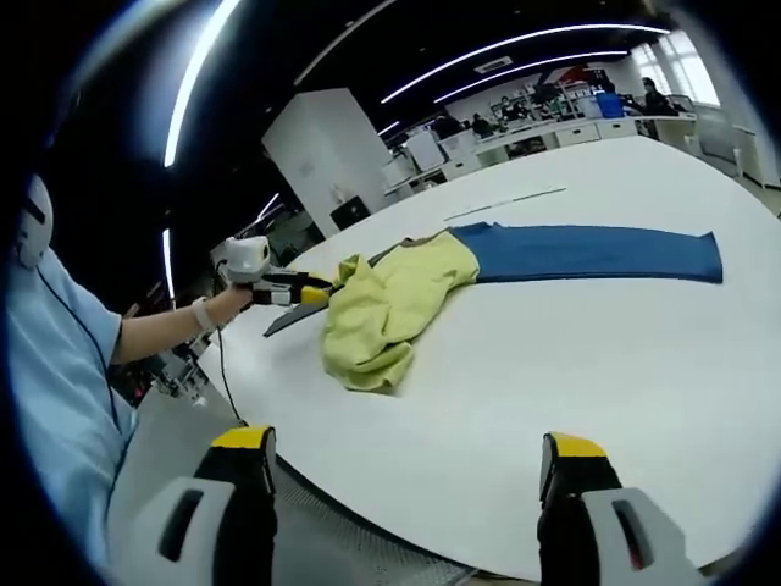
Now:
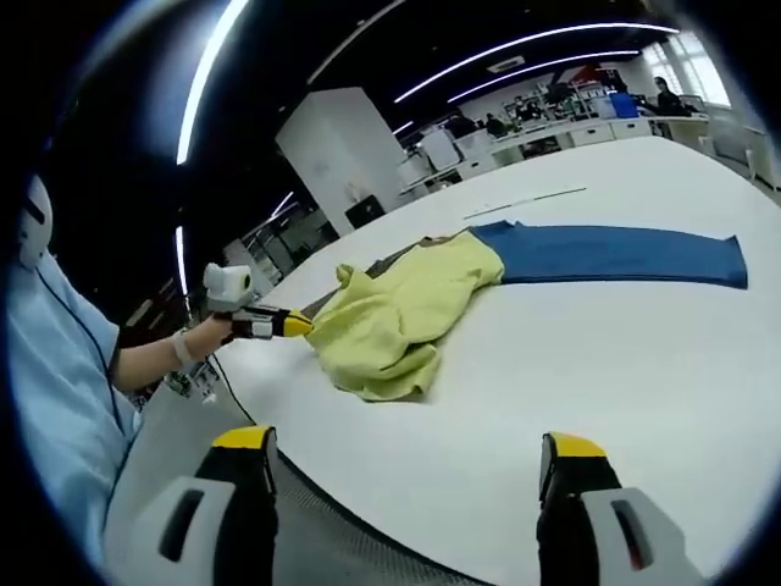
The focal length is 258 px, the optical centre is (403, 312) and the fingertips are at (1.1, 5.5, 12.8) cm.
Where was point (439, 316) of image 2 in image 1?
[416, 315]
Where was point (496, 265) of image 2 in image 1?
[471, 265]
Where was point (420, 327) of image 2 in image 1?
[399, 326]
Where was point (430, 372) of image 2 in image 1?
[402, 368]
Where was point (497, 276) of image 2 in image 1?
[472, 276]
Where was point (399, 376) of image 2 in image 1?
[374, 370]
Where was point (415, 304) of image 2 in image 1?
[394, 304]
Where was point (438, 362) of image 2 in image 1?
[410, 359]
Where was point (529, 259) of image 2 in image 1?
[504, 259]
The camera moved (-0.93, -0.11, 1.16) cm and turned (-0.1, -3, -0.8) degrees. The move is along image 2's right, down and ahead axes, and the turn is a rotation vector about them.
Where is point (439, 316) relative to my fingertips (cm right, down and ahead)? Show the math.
Match in image 1: (416, 315)
Lens distortion: small
Corrected for the turn = (416, 315) rotated by (0.1, 3, 0.8) degrees = (430, 315)
Disparity in x = 430 - 439 = -9 px, too small to triangulate
Estimated depth ≈ 27.1 cm
Right of the camera = (x - centre x) × depth / focal length = (439 - 403) × 27.1 / 258 = 3.8 cm
Down from the camera = (y - centre y) × depth / focal length = (316 - 312) × 27.1 / 258 = 0.4 cm
Offset = (right, down, depth) - fingertips = (3.8, 0.4, 27.1) - (1.1, 5.5, 12.8) = (2.7, -5.1, 14.3) cm
Between the fingers? no
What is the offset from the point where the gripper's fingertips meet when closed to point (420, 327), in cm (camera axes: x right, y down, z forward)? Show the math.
Match in image 1: (399, 326)
Lens distortion: too large to triangulate
Estimated depth ≈ 27.1 cm
Right of the camera = (x - centre x) × depth / focal length = (420 - 403) × 27.1 / 258 = 1.8 cm
Down from the camera = (y - centre y) × depth / focal length = (327 - 312) × 27.1 / 258 = 1.6 cm
Offset = (right, down, depth) - fingertips = (1.8, 1.6, 27.1) - (1.1, 5.5, 12.8) = (0.7, -3.9, 14.3) cm
Between the fingers? no
